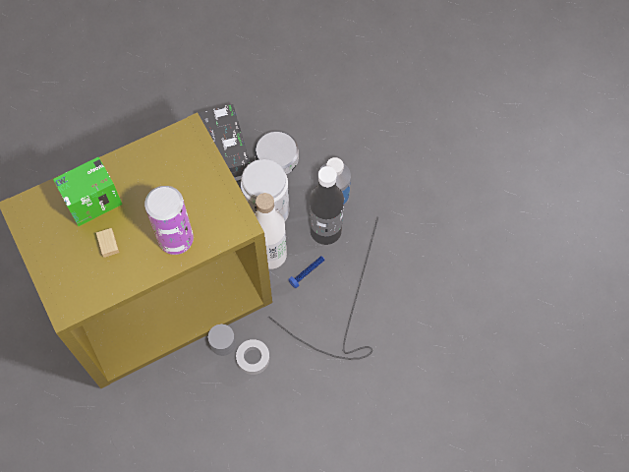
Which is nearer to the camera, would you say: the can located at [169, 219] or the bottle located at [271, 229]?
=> The can is closer to the camera.
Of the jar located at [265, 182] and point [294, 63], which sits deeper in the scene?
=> Point [294, 63], it's more distant.
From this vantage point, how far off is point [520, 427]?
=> I'd say 1.68 m.
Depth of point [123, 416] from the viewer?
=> It's 1.68 m away.
